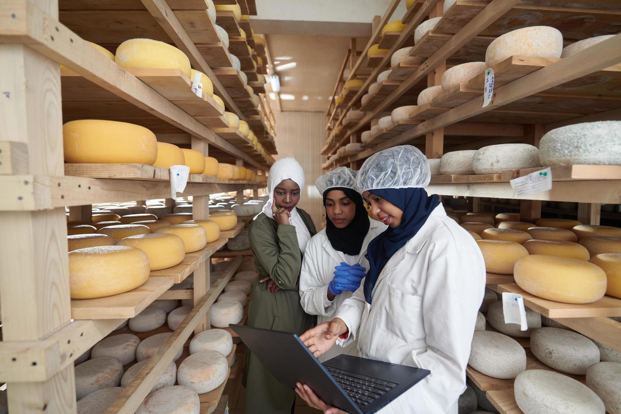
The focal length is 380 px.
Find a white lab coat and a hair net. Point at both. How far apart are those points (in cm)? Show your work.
White lab coat: pixel (325, 273), depth ~ 159.9 cm
Hair net: pixel (394, 169), depth ~ 116.9 cm
Gap in the image plane ~ 43.9 cm
Depth gap = 159.9 - 116.9 = 43.0 cm
Distance = sqrt(gap in the image plane**2 + depth gap**2) = sqrt(43.9**2 + 43.0**2) = 61.5 cm
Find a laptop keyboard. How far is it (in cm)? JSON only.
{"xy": [360, 385], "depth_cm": 101.1}
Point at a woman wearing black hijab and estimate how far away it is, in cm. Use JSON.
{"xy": [337, 251], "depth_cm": 157.2}
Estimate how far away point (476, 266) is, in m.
1.006
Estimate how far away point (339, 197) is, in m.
1.568
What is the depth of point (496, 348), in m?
1.223
